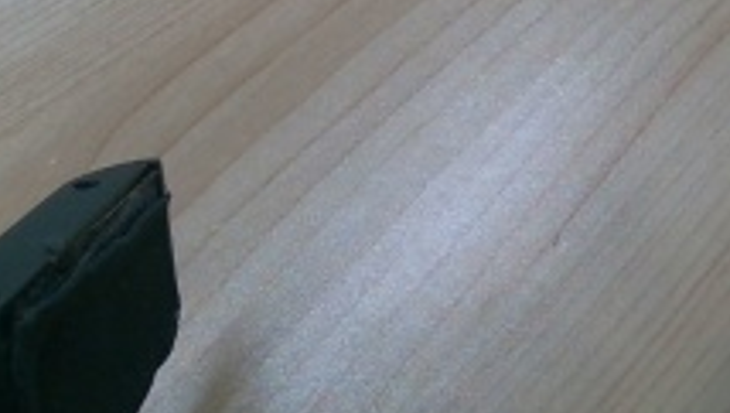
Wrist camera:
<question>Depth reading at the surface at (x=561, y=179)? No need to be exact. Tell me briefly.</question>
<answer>The surface at (x=561, y=179) lies at roughly 5 inches from the camera.</answer>
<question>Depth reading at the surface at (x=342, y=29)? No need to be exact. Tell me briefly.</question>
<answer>The surface at (x=342, y=29) lies at roughly 6 inches from the camera.</answer>
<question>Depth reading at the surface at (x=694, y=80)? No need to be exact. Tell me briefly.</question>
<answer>The surface at (x=694, y=80) lies at roughly 6 inches from the camera.</answer>
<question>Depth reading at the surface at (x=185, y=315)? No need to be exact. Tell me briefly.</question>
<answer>The surface at (x=185, y=315) lies at roughly 5 inches from the camera.</answer>
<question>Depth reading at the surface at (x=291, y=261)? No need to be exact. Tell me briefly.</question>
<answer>The surface at (x=291, y=261) lies at roughly 5 inches from the camera.</answer>
